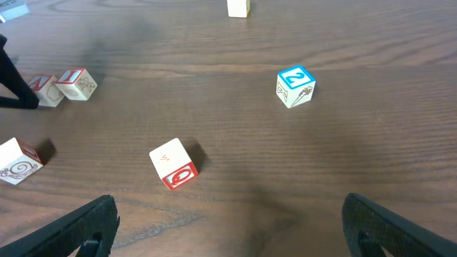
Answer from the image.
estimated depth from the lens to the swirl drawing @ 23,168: 234 mm.
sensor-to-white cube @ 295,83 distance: 238 mm.
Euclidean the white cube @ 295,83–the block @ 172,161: 145 mm.
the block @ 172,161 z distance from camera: 206 mm.
